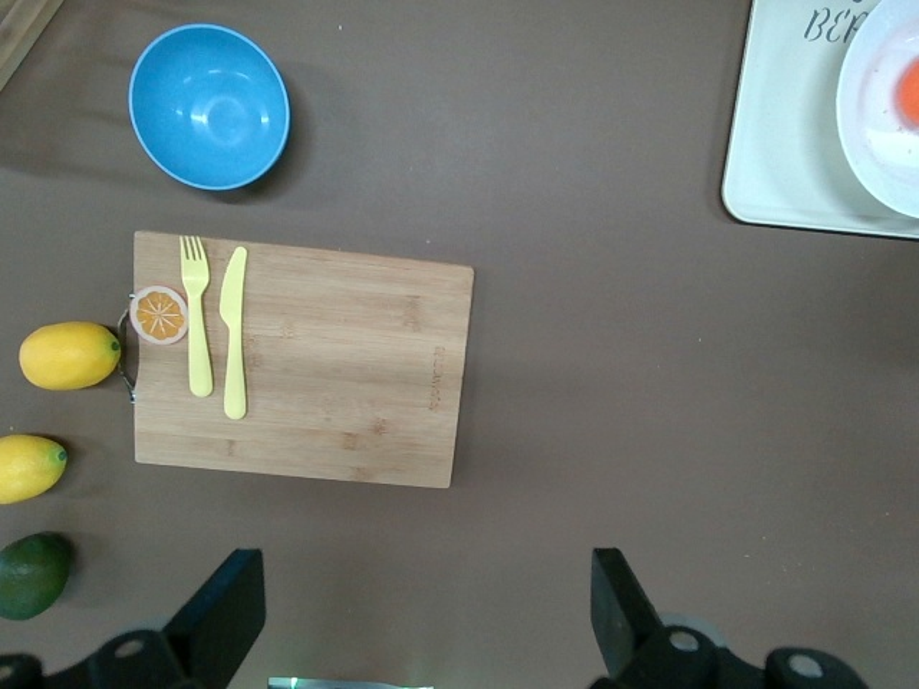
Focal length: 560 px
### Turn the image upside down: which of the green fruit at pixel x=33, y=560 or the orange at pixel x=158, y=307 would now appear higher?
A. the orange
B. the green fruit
B

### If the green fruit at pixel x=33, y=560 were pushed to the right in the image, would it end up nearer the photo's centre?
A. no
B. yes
B

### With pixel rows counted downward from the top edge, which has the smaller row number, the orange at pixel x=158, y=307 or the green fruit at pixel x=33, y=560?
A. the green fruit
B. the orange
B

